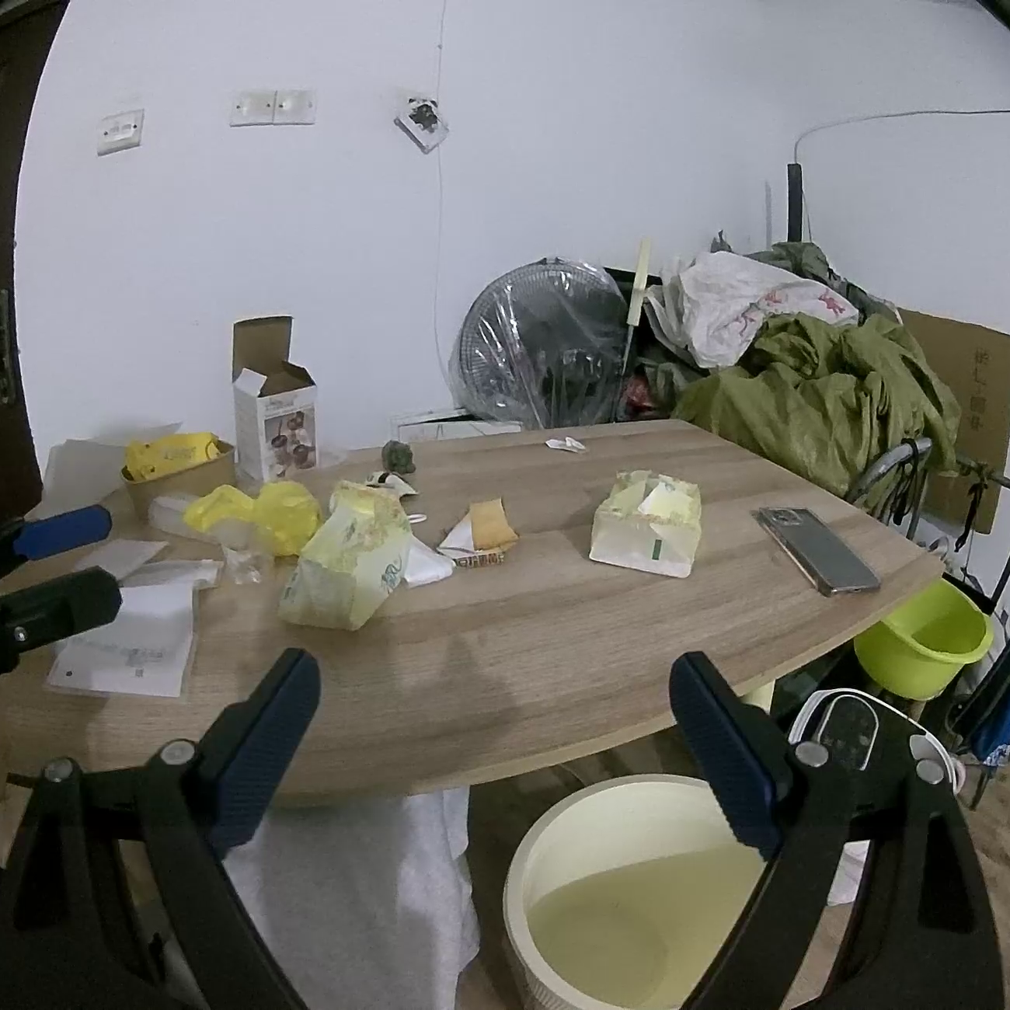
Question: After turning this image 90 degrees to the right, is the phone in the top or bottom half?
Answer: bottom

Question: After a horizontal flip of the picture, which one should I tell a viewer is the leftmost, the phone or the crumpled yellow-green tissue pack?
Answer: the phone

